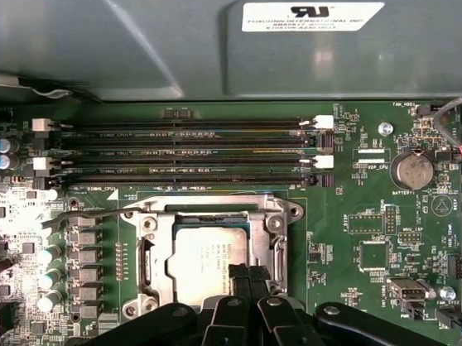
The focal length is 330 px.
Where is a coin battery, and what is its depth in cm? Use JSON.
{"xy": [411, 170], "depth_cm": 18.0}
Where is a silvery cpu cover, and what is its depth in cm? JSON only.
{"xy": [156, 259], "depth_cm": 17.8}
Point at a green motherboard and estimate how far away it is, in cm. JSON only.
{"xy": [353, 223], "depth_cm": 18.6}
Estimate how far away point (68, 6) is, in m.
0.07
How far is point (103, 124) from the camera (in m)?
0.18
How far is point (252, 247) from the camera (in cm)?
17.9
